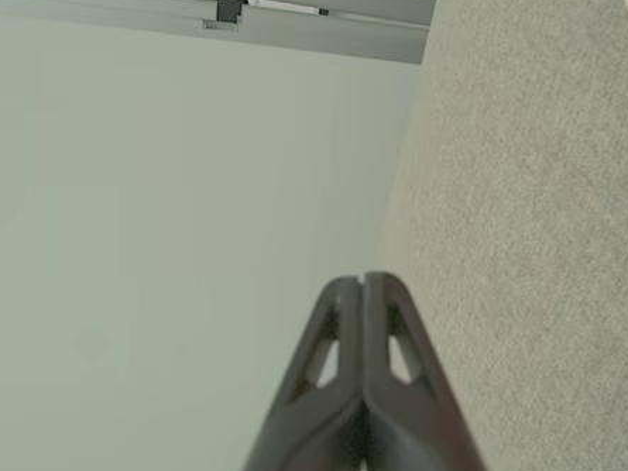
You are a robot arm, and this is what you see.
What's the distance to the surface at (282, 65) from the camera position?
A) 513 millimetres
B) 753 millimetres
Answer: B
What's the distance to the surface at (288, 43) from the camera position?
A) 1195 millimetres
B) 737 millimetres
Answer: B
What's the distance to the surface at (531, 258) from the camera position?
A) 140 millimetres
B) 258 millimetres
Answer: B
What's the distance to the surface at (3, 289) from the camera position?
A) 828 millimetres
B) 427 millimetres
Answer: A
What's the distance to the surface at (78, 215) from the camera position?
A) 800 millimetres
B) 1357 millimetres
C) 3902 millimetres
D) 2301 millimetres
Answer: A
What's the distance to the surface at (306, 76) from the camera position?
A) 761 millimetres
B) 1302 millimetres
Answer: A
